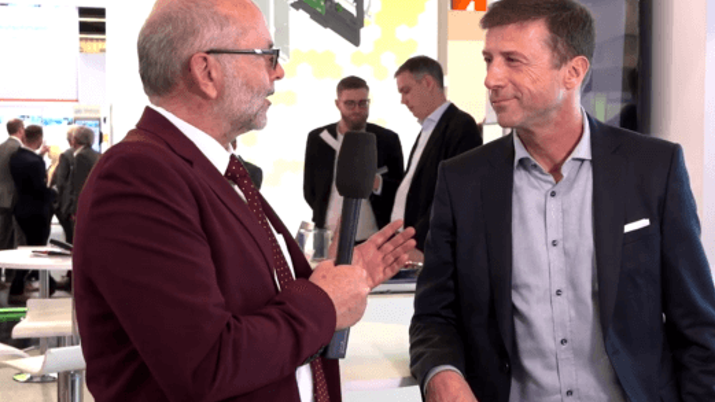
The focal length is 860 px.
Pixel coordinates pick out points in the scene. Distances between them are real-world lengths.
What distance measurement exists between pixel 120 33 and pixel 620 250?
5.49 m

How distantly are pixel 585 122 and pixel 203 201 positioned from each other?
3.40 ft

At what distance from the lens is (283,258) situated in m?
1.55

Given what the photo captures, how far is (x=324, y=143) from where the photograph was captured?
20.1ft

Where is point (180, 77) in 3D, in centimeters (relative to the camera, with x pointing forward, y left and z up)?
(152, 31, 22)

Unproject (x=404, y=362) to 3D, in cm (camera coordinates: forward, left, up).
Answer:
(215, -12, -40)

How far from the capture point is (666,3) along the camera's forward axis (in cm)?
319

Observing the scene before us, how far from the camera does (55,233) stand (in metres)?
11.5

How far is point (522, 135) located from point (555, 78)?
0.50 feet

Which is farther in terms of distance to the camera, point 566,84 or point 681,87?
point 681,87

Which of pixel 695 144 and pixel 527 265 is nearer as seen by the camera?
pixel 527 265

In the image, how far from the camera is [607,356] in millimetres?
1878

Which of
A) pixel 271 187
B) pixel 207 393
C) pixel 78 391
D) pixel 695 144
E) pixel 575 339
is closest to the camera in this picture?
pixel 207 393

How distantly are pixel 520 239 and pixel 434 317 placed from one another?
0.93ft

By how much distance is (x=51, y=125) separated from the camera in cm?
1012

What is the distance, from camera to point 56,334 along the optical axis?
4.50 meters

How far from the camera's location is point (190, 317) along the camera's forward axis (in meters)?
1.28

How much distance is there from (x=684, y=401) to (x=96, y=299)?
4.14 ft

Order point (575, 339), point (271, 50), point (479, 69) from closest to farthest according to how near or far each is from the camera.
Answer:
point (271, 50)
point (575, 339)
point (479, 69)

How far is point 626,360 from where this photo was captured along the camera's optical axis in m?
1.85

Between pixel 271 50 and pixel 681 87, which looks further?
pixel 681 87

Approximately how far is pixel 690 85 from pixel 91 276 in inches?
94.1

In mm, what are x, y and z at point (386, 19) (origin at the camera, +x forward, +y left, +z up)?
(7061, -236, 1482)
